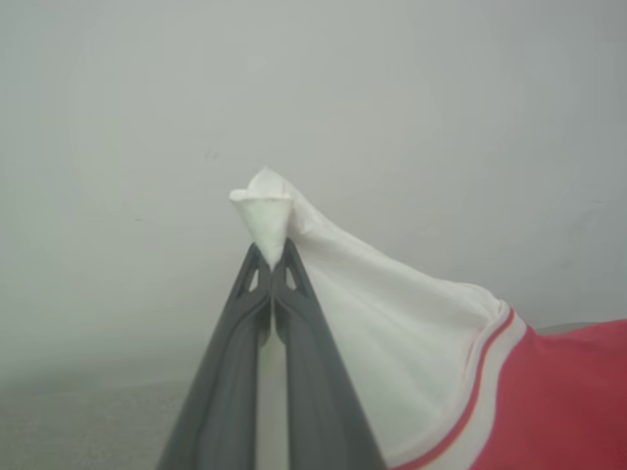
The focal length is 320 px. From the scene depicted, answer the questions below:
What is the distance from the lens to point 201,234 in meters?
0.478

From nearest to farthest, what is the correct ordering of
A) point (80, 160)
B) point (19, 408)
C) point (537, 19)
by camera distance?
1. point (19, 408)
2. point (80, 160)
3. point (537, 19)

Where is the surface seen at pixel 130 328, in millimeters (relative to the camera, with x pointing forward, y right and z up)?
(518, -307, -157)

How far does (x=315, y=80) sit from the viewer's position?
0.424 metres

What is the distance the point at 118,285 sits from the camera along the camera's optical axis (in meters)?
0.484

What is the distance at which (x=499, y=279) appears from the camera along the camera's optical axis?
2.130 feet

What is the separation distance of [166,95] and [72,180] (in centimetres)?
17.7

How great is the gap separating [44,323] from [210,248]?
305 millimetres

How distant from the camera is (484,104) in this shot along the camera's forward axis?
0.495 meters

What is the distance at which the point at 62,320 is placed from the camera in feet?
1.603

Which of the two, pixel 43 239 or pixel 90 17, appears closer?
pixel 90 17

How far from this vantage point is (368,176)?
501mm

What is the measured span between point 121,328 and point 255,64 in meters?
0.466

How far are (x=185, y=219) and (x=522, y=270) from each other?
0.633 metres

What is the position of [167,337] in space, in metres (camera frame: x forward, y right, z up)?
(0.540, -0.252, -0.177)

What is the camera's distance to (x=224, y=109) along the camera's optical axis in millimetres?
413

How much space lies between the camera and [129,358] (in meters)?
0.541

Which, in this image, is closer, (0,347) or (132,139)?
(132,139)

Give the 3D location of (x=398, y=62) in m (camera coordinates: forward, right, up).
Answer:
(0.440, 0.117, 0.239)

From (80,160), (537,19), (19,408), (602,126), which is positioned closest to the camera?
(19,408)

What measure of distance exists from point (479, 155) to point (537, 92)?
0.125 meters

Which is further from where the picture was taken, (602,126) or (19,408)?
(602,126)

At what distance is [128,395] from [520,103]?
684mm
